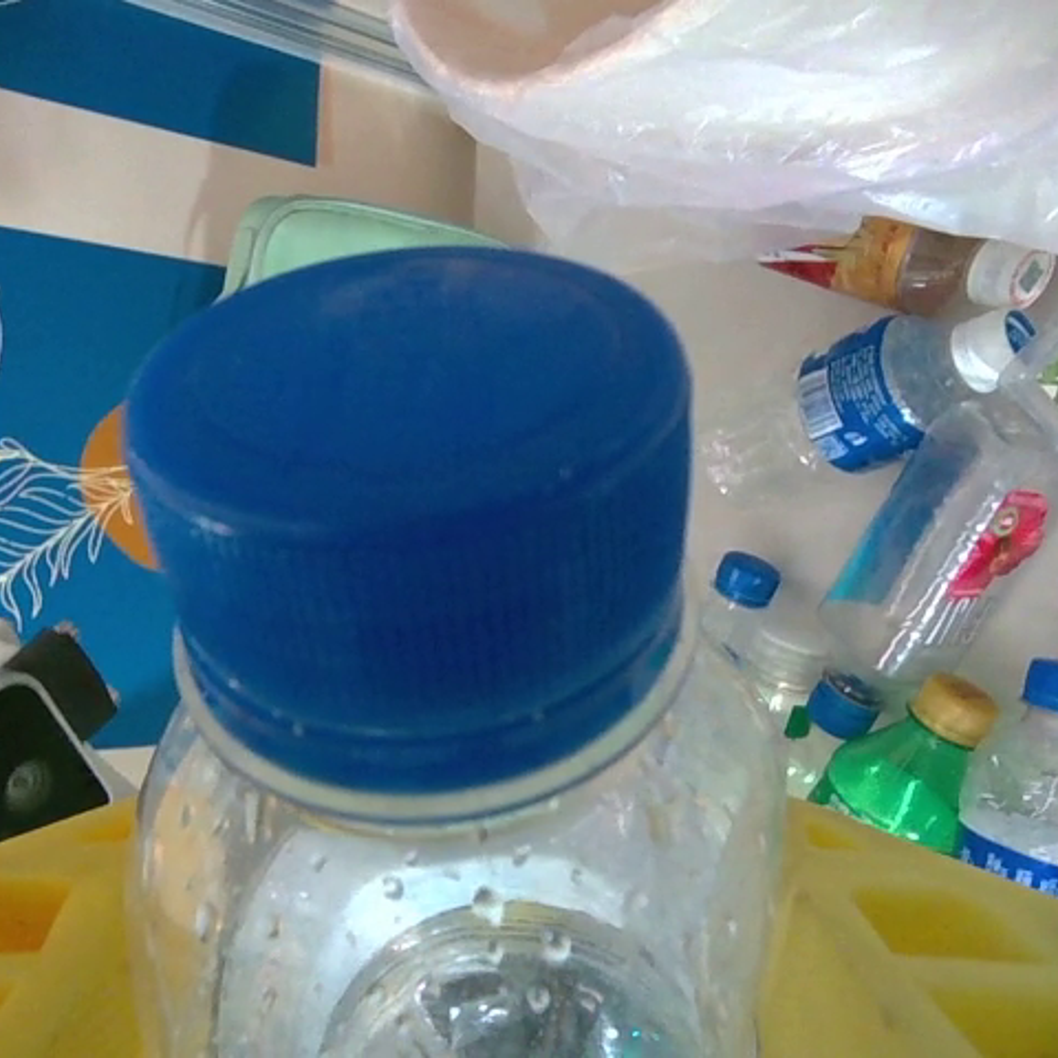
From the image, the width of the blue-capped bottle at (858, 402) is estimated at 0.058 m.
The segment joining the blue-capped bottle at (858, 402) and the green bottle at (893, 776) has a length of 0.162 m.
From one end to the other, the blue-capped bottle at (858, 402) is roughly 0.157 m.
